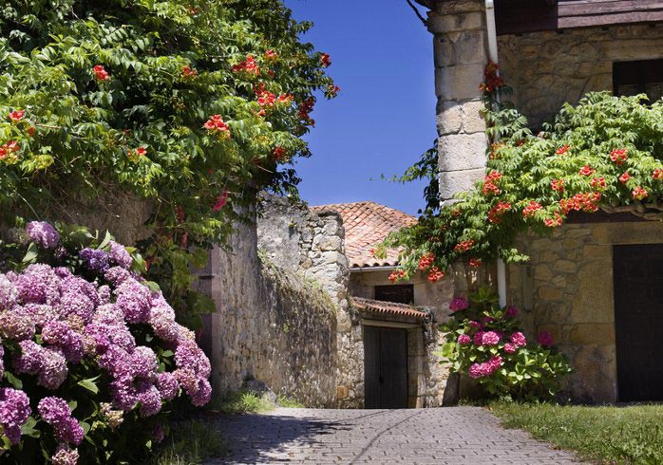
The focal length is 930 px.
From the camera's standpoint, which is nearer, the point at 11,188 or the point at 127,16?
the point at 11,188

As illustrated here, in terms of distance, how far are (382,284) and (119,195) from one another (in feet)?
44.9

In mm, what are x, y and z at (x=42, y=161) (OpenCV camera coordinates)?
(-1784, -437, 5707)

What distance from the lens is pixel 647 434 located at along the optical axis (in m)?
7.20

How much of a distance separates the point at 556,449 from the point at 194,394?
305cm

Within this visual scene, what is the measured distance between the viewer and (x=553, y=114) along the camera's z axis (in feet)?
41.5

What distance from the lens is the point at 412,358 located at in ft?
63.5

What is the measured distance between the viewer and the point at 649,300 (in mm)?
12836

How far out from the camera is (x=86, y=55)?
6578 millimetres

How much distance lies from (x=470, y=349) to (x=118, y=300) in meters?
6.21

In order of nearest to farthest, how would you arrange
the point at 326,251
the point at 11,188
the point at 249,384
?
the point at 11,188 → the point at 249,384 → the point at 326,251

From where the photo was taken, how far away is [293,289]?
13.4m

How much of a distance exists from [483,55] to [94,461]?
26.1 feet

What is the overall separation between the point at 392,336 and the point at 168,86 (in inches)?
490

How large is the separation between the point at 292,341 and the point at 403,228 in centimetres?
238

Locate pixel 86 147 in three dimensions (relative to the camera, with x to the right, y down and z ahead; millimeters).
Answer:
(-1649, -573, 6238)

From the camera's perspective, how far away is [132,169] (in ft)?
21.6

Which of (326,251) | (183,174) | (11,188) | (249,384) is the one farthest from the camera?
(326,251)

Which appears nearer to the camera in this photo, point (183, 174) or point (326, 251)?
point (183, 174)

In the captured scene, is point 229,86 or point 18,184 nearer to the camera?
point 18,184

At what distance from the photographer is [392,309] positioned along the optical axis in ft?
57.9

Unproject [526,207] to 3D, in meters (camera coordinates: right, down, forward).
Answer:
(2.22, -0.29, 10.52)

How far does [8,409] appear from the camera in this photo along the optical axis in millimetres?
4723
